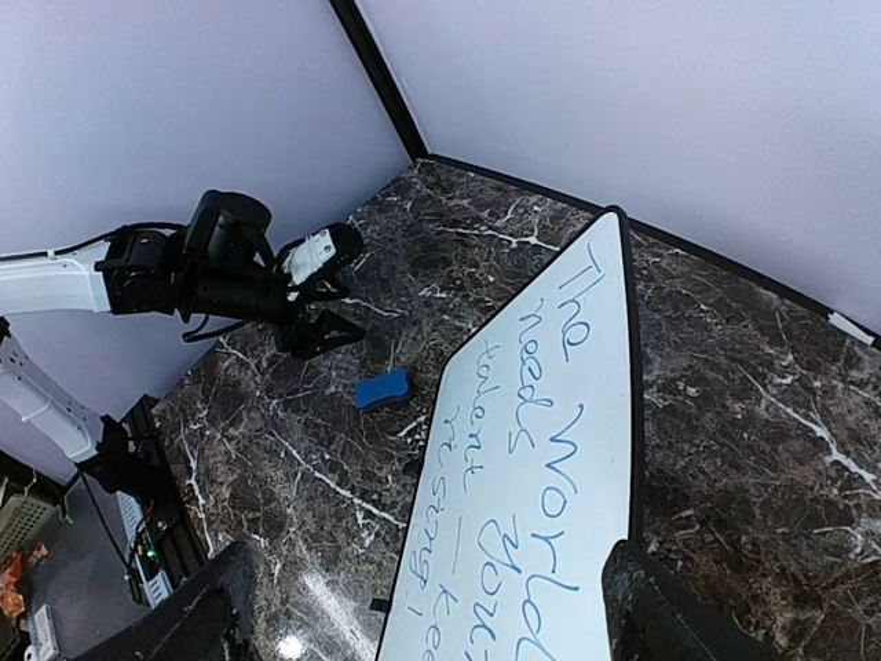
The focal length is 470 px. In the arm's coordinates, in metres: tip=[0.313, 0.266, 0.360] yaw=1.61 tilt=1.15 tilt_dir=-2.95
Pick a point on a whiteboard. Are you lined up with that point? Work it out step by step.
Whiteboard: pixel (521, 515)
Where the gripper would land if lowered vertically: (533, 614)
Offset right in the picture ≈ -0.006 m
Offset up in the picture ≈ 0.064 m
Picture right, in the arm's axes = (cos(yaw), sin(yaw)) = (cos(1.61), sin(1.61)) = (-0.039, 0.999)
Picture up, in the arm's axes = (-sin(yaw), cos(yaw)) = (-0.999, -0.039)
Move = offset right × picture right + offset up × picture up = -0.006 × (-0.039, 0.999) + 0.064 × (-0.999, -0.039) = (-0.064, -0.008) m
Goal = tip + move = (0.313, 0.266) + (-0.064, -0.008) = (0.249, 0.258) m
Distance to move = √((-0.064)² + (-0.008)²) = 0.064 m
Lined up (within 0.02 m)? 0.064 ≥ 0.02, so no
